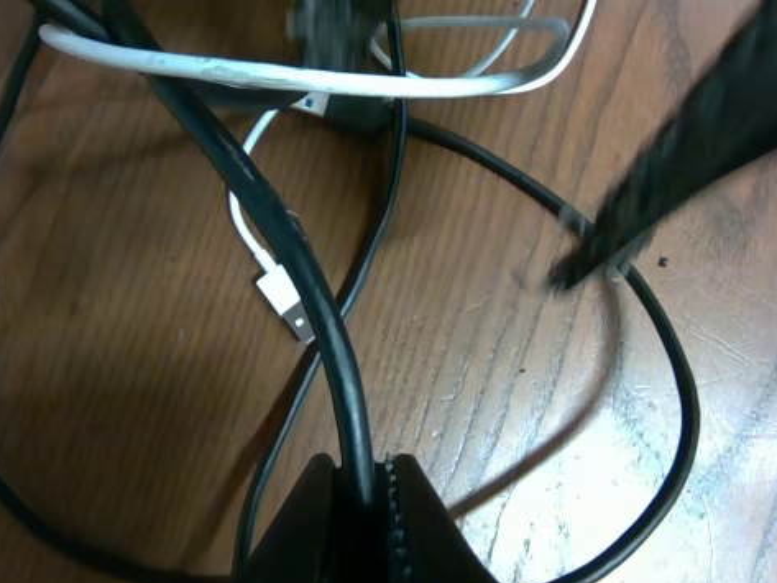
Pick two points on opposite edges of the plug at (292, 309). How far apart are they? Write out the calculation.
Real span: about 2.6 cm
Opposite edges: (267, 273), (311, 338)
Span in pixels = sqrt((311 - 267)^2 + (338 - 273)^2) = 78 px
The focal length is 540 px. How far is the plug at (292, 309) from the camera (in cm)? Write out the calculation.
Depth = focal length * real span / span in pixels = 540 * 2.6 / 78 = 18.0 cm
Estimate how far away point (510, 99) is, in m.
0.193
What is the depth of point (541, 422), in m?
0.175
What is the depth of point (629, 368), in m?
0.180
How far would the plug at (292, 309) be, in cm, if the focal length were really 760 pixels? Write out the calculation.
Depth = focal length * real span / span in pixels = 760 * 2.6 / 78 = 25.3 cm
